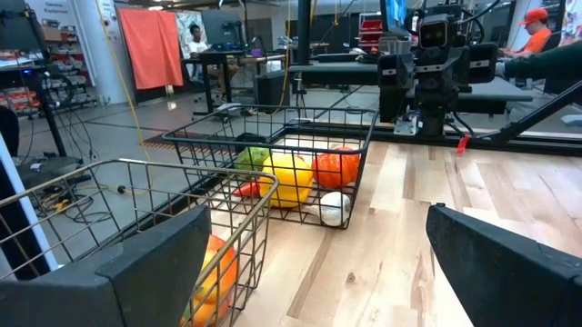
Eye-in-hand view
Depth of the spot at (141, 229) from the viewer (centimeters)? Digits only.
40.6
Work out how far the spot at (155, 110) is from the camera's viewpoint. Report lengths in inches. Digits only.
199.8
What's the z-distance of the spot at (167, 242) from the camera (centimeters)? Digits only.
7.7
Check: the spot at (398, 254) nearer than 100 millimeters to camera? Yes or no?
no
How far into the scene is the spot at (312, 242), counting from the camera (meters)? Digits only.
0.379
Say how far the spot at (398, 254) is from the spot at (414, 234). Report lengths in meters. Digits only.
0.049
